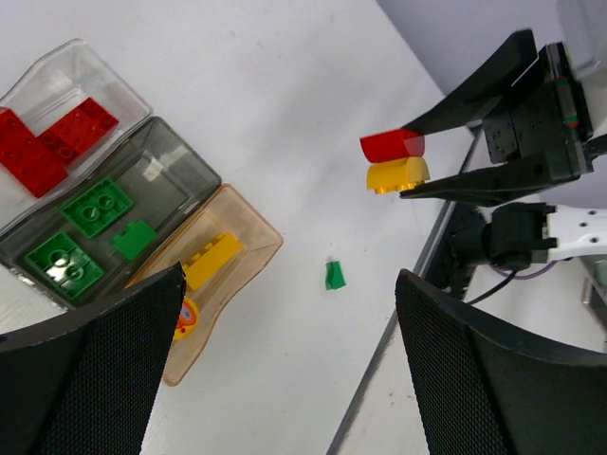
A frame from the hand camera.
depth reading for the green square lego at (x=60, y=260) (cm): 29.4
the green square lego at (x=60, y=260) length estimate (cm): 4.8
